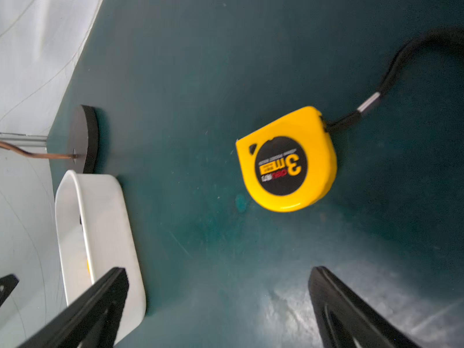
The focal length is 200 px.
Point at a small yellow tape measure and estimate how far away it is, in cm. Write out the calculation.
Location: (286, 154)
Edge pixels: (244, 180), (332, 146)
Size in the image = √((332 - 244)² + (180 - 146)²) = 94 px
True size ≈ 5.6 cm
Distance = focal length · true size / size in the image = 200 · 5.6 / 94 = 11.9 cm
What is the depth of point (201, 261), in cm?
20.7
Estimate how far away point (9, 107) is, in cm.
55.3
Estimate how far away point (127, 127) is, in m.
0.31
